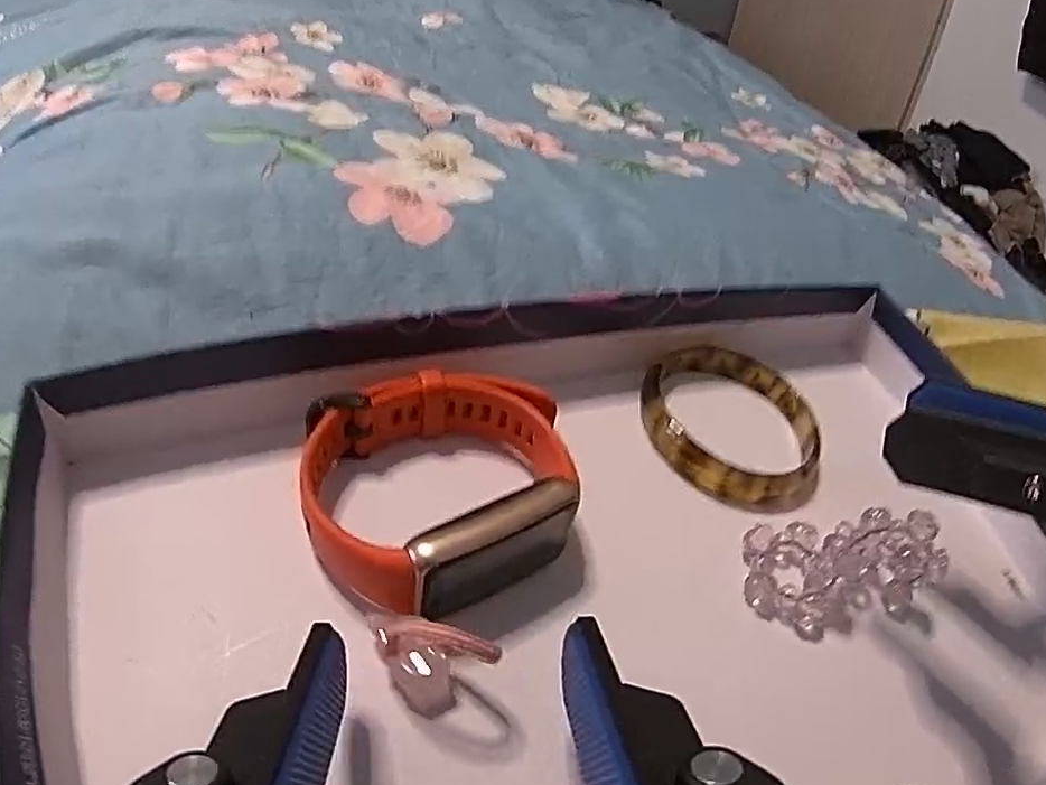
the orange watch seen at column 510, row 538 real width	2.6 in
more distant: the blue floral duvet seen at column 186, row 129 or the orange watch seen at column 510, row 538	the blue floral duvet
